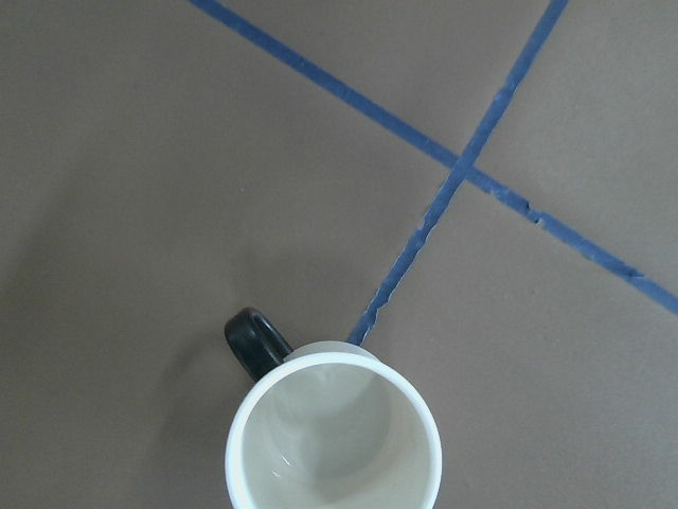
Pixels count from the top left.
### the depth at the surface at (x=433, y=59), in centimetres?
30.3 centimetres from the camera.

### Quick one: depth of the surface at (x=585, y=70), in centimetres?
I'd estimate 30.4 centimetres.

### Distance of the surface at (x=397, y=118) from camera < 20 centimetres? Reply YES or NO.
NO

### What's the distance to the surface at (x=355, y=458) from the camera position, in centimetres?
That's 28.2 centimetres.

